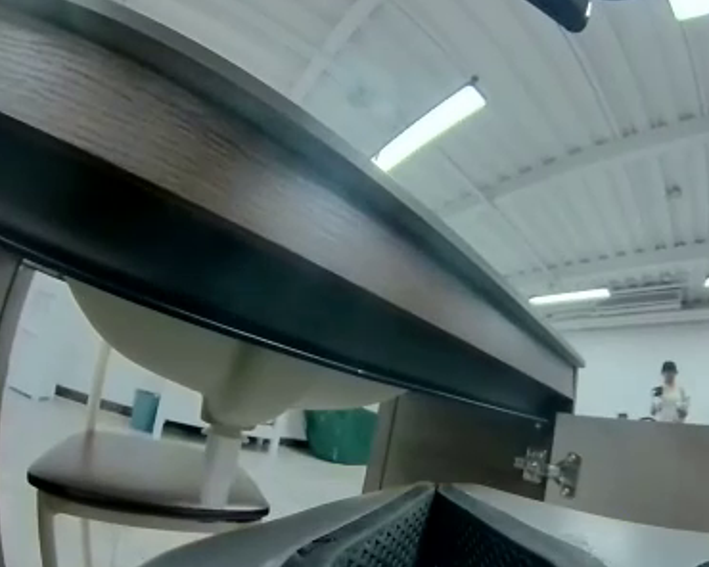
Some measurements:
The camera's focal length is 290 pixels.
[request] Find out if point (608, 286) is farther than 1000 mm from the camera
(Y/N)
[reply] Y
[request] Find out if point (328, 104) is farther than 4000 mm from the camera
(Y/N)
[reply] N
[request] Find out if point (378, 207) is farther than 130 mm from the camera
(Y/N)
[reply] Y
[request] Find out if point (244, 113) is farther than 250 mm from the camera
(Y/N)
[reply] N
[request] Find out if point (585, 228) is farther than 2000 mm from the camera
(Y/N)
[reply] Y
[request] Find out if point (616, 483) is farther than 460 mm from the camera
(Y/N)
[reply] N
